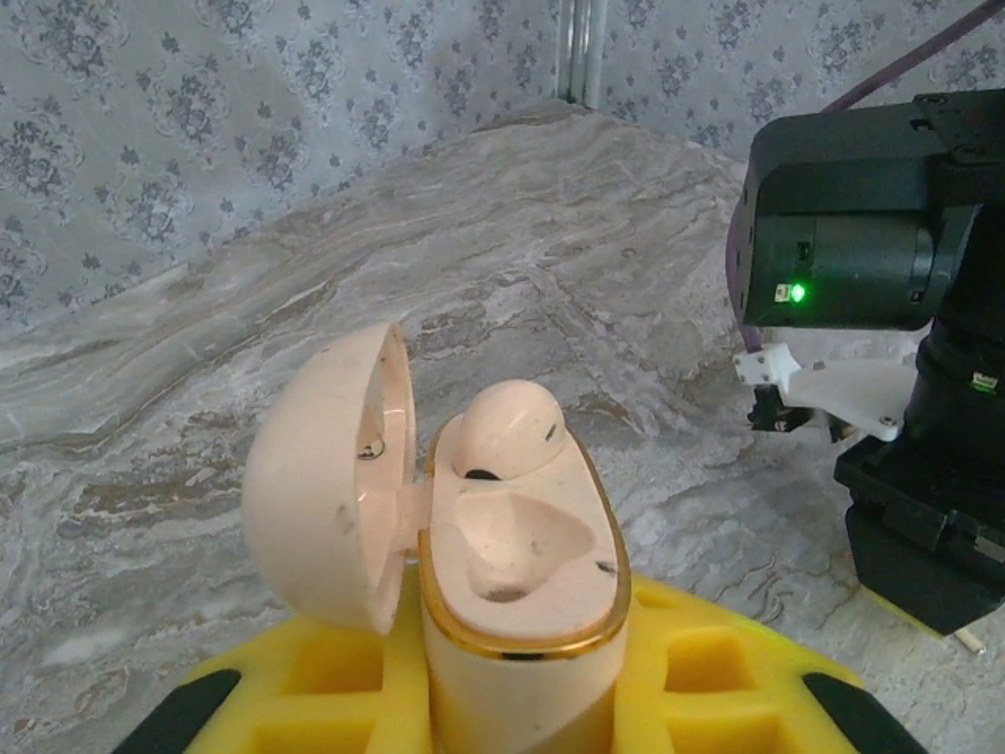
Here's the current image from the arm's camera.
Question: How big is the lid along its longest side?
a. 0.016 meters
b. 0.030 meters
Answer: b. 0.030 meters

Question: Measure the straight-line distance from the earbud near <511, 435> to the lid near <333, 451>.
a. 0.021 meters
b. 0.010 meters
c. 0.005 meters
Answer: a. 0.021 meters

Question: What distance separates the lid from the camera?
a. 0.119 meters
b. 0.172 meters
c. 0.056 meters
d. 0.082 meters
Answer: c. 0.056 meters

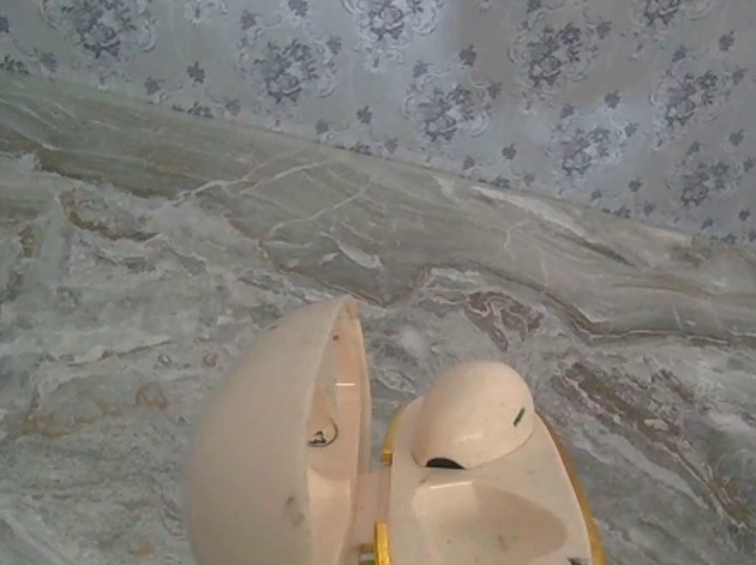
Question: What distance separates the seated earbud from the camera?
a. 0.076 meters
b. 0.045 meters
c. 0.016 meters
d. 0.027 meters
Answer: a. 0.076 meters

